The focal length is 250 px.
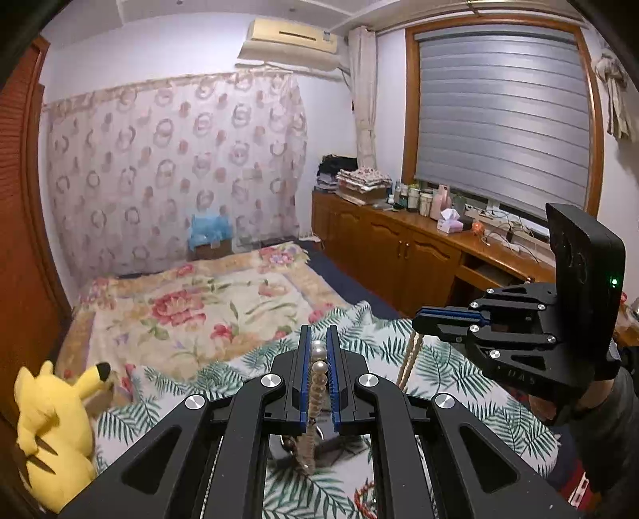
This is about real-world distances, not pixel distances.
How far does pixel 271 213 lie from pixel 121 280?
1386 millimetres

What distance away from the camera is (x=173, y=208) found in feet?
5.48

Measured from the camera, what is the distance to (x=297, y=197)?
2.22 m

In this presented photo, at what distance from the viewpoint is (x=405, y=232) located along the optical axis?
1.46 meters

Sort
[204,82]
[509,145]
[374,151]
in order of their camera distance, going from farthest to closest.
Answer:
[374,151], [204,82], [509,145]

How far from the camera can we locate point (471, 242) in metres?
1.18

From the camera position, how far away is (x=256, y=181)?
193.5 centimetres

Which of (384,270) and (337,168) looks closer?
(384,270)

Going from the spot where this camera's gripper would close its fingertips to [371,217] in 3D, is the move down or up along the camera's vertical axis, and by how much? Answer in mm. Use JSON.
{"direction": "up", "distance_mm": 423}

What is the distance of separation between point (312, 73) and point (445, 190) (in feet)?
5.24

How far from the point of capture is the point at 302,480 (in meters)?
0.23

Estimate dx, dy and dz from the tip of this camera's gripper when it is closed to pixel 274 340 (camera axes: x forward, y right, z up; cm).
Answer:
(70.9, -15.9, -20.7)

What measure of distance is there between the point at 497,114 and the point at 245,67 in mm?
1932

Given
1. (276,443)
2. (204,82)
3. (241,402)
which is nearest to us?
(241,402)

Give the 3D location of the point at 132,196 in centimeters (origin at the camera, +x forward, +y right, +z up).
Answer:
(142.0, -142.9, 58.1)

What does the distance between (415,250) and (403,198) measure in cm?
57.7

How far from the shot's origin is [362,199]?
176.9 cm

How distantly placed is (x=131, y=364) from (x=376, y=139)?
232.9cm

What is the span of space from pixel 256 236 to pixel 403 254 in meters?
1.27

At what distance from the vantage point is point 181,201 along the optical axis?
1682 millimetres

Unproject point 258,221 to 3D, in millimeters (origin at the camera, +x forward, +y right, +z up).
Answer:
(2089, -530, 444)

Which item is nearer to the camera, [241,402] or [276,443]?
[241,402]

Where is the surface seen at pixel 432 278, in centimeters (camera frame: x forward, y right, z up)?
(134.8, 67.1, -3.9)

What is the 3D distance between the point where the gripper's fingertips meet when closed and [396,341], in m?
0.39

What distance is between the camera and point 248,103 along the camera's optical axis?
1.60 meters

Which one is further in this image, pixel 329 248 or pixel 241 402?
pixel 329 248

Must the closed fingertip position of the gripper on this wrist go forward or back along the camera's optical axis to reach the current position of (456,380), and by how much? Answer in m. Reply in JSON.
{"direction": "forward", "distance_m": 0.242}
